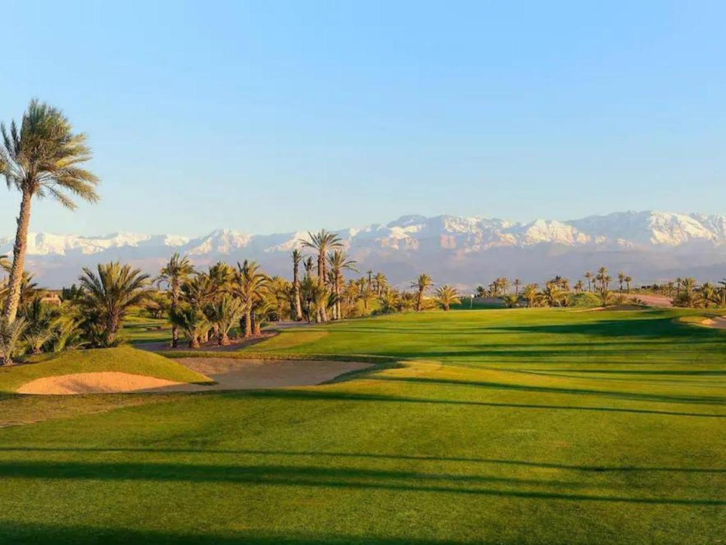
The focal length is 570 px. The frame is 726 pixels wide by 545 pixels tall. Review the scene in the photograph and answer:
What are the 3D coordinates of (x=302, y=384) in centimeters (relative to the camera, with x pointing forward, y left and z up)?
(2565, 272, -502)

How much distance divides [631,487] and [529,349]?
32897 millimetres

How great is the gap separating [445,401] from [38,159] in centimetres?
2733

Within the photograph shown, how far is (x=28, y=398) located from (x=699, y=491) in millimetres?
17167

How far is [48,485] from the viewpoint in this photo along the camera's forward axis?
8533mm

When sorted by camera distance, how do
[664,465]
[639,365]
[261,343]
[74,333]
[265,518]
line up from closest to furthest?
[265,518], [664,465], [639,365], [74,333], [261,343]

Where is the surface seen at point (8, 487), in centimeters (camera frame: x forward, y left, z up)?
(845, 523, -317)

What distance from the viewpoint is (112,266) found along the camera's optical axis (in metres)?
39.5

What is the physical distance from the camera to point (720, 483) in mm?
8958

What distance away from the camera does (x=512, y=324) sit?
5945 centimetres

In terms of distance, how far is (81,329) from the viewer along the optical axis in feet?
129

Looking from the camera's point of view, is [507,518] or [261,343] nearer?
[507,518]

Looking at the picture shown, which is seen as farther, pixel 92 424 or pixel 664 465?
pixel 92 424

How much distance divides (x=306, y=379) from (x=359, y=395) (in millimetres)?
10896

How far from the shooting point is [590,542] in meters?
6.74

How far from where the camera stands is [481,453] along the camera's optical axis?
1055 cm

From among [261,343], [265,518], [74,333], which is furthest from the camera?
[261,343]

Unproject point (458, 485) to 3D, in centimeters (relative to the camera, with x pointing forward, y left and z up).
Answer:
(871, -146, -323)

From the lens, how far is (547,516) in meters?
7.54

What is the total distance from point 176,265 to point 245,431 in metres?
53.7

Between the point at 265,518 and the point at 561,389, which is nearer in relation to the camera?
the point at 265,518

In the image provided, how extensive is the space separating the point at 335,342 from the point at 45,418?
33970 mm

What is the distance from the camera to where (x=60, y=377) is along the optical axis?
73.7 feet
